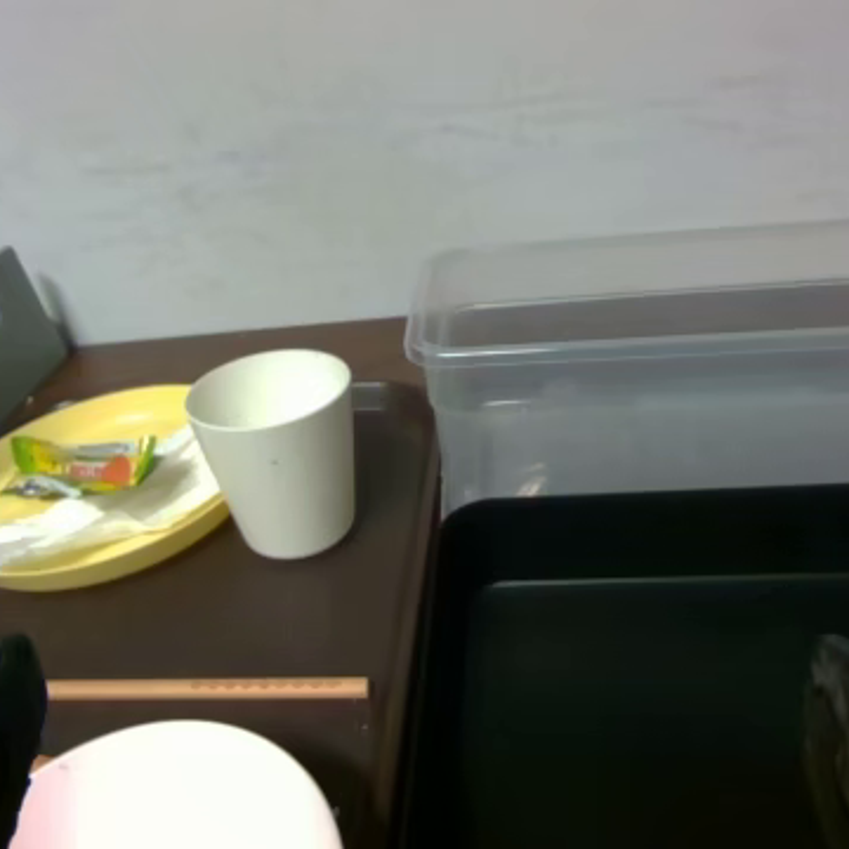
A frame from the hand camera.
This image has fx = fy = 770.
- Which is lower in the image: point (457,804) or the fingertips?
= Point (457,804)
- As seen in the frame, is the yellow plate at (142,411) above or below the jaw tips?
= Above
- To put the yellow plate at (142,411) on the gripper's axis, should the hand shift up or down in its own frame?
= down
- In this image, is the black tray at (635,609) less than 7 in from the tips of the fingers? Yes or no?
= No
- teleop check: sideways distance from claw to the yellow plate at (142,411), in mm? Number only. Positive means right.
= -178
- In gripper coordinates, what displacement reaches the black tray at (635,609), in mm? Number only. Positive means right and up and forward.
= (93, -133, 187)
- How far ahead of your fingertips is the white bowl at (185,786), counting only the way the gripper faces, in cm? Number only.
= 9.3
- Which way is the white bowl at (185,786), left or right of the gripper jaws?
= left
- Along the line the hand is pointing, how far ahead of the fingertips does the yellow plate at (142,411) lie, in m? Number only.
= 0.385
